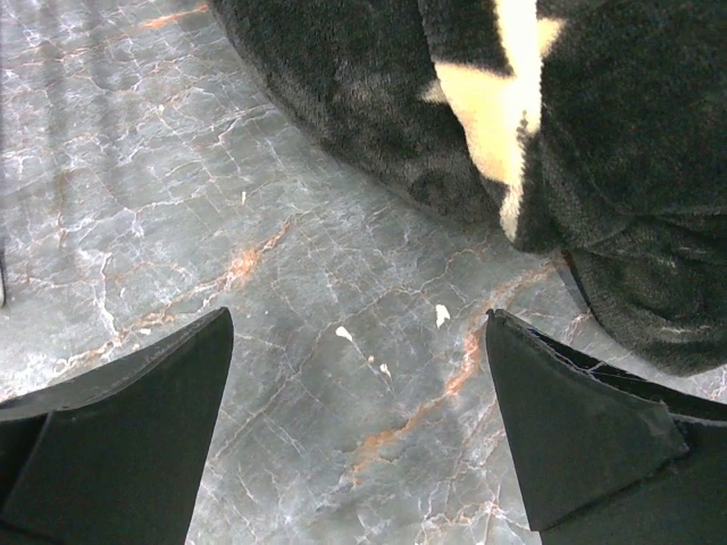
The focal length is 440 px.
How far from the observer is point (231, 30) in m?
0.17

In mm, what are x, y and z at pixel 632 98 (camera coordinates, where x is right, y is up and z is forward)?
(68, 45, 112)

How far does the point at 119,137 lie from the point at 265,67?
0.11m

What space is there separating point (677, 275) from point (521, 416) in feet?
0.39

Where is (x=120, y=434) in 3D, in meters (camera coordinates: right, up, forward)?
(-0.044, -0.029, 0.080)

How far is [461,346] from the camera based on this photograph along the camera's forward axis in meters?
0.21

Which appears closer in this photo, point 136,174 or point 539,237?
point 539,237

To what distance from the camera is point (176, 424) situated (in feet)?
0.34

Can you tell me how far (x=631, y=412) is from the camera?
0.07m

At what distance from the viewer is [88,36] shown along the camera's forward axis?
0.25 metres

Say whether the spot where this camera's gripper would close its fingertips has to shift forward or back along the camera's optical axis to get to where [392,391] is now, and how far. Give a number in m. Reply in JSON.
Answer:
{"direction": "forward", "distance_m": 0.044}

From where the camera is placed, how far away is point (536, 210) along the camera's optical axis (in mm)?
135

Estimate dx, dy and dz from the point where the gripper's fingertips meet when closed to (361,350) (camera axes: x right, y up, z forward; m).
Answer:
(0.001, -0.017, 0.049)

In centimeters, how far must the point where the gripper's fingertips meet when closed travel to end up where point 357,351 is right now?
5.2

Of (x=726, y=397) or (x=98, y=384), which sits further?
(x=726, y=397)

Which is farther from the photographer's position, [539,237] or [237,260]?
[237,260]

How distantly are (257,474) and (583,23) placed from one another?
0.593ft

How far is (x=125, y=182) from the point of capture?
0.22 m

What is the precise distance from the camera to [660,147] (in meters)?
0.12

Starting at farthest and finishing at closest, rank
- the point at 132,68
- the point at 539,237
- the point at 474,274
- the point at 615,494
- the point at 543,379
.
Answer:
the point at 132,68 > the point at 474,274 > the point at 539,237 > the point at 543,379 > the point at 615,494

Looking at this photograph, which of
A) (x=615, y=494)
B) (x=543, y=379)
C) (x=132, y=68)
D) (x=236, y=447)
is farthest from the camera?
(x=132, y=68)

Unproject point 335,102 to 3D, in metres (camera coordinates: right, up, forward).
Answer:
(-0.010, 0.059, 0.154)

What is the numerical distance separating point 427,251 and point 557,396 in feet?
0.44

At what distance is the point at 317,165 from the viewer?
0.772 ft

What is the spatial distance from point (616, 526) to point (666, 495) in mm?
19

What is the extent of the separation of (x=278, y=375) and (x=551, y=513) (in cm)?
12.1

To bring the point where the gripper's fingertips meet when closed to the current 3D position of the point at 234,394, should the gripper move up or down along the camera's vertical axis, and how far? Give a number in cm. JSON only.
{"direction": "down", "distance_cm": 3.3}
